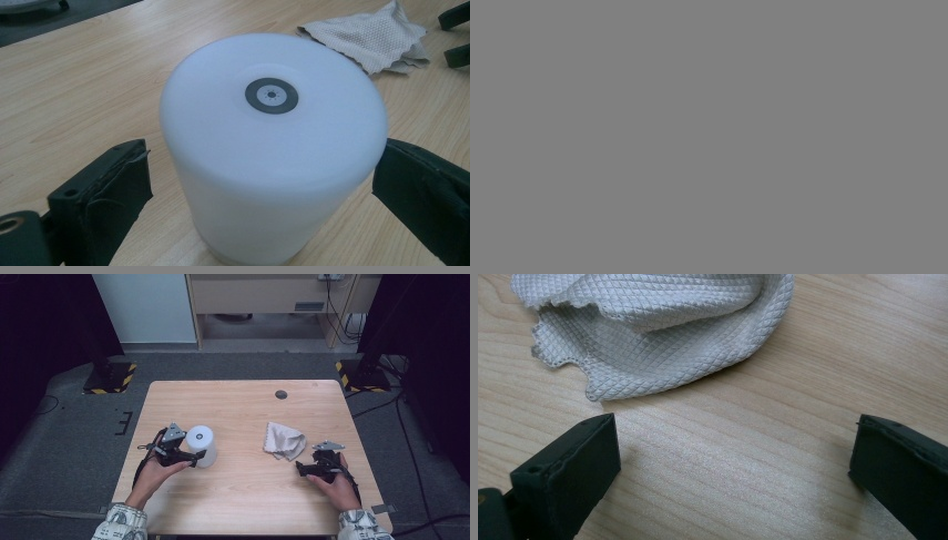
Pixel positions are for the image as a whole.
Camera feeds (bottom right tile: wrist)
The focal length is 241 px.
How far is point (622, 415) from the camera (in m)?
0.107
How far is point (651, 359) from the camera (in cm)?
11.5
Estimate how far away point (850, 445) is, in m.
0.101
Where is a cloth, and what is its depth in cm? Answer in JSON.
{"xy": [655, 324], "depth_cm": 9.8}
